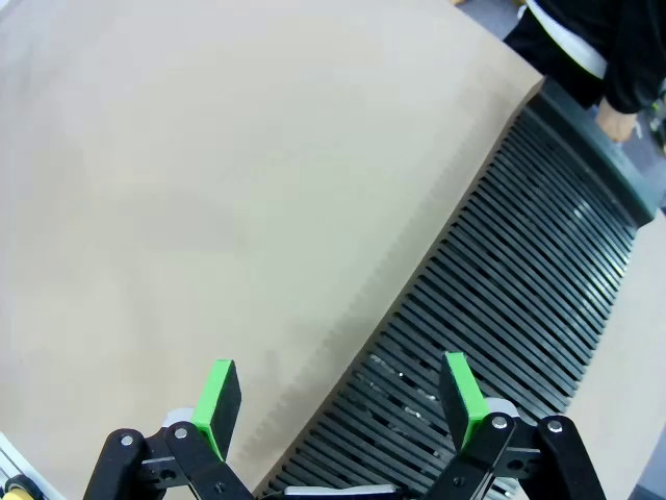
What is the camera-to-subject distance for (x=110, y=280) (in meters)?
0.24

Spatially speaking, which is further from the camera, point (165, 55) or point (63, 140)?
point (165, 55)

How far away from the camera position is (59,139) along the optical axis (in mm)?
246

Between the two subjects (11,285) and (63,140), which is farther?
(63,140)

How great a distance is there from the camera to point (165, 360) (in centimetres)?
23.7

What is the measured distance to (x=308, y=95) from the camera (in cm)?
28.3

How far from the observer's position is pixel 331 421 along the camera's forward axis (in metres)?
0.23

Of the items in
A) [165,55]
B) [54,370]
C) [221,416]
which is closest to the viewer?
[221,416]

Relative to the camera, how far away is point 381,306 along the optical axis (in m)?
0.27

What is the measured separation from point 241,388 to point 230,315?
5.1 cm

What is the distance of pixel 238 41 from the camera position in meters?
0.28

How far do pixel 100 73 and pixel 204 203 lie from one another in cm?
16.9

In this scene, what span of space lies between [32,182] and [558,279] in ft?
1.46

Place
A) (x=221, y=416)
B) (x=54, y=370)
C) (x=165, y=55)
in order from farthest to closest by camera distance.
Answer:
(x=165, y=55), (x=54, y=370), (x=221, y=416)

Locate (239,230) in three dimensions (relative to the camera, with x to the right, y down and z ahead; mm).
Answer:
(-66, -19, 259)

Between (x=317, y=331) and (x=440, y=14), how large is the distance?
33.3 centimetres

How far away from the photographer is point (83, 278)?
236 mm

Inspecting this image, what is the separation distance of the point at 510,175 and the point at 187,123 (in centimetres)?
25.9

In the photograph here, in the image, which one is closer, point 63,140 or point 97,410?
point 97,410

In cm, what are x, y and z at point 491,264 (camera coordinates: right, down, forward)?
(11.7, 0.5, 26.2)

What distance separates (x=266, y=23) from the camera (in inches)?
11.36

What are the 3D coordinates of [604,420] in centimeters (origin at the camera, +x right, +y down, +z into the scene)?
(26.5, 15.9, 27.4)

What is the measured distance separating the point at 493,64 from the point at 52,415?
0.51m
